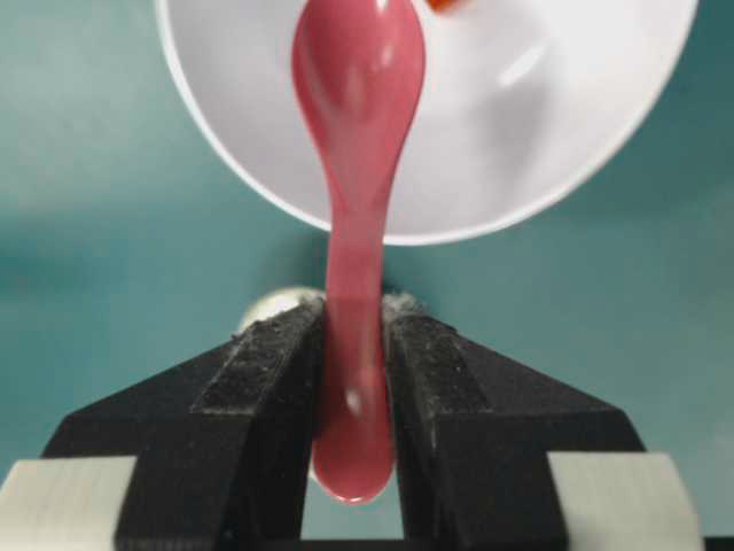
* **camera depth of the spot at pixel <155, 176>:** 13 inches
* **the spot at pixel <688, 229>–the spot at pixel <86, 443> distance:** 9 inches
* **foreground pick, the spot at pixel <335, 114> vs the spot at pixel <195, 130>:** the spot at pixel <335, 114>
